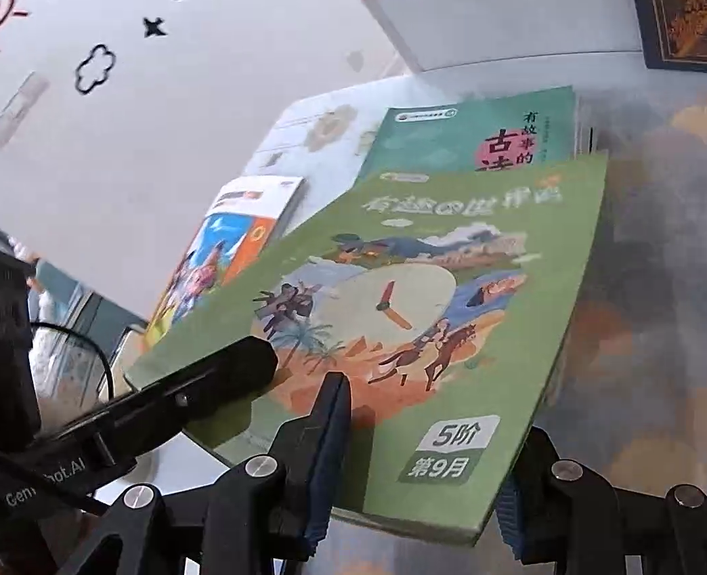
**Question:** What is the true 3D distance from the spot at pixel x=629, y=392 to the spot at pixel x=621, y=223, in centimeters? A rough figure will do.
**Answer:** 12 centimeters

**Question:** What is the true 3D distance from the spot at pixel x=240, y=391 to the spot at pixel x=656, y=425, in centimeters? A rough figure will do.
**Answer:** 20 centimeters

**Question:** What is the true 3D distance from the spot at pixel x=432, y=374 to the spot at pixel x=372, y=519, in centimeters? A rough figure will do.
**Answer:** 5 centimeters

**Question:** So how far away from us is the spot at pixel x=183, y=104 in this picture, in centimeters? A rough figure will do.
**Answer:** 130 centimeters

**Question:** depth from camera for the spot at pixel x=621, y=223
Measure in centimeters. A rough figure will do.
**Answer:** 23 centimeters

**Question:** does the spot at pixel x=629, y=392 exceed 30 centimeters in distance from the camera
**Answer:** no

